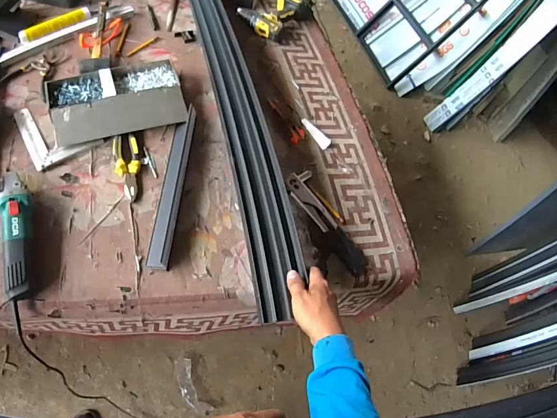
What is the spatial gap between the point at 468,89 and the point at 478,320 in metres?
1.183

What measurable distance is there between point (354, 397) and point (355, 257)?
0.391 metres

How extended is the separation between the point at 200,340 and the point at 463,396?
121.3 centimetres

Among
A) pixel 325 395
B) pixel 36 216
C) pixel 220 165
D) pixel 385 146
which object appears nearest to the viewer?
pixel 325 395

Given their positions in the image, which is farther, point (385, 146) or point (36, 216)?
point (385, 146)

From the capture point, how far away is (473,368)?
1.631 metres

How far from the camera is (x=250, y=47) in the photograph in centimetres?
108.4

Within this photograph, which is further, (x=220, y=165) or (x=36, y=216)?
(x=220, y=165)

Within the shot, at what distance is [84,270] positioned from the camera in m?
0.678

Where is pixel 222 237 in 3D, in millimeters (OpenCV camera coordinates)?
(-110, 57, 789)

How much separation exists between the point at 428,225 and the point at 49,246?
5.547ft

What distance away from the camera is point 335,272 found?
813 millimetres

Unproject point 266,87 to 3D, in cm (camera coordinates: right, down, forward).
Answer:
(-1.8, -31.1, 101.9)

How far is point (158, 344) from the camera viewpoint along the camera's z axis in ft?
4.402

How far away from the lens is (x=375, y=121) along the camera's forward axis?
218.6 centimetres

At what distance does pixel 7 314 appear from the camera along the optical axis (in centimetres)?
60.8

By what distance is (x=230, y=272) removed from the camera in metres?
0.759

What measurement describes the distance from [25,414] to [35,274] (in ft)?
2.778

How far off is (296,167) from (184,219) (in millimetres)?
283

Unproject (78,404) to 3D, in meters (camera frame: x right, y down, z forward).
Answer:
(-0.649, 0.677, 1.139)

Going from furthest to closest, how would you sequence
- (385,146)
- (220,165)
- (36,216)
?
(385,146), (220,165), (36,216)

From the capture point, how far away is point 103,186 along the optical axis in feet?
2.490
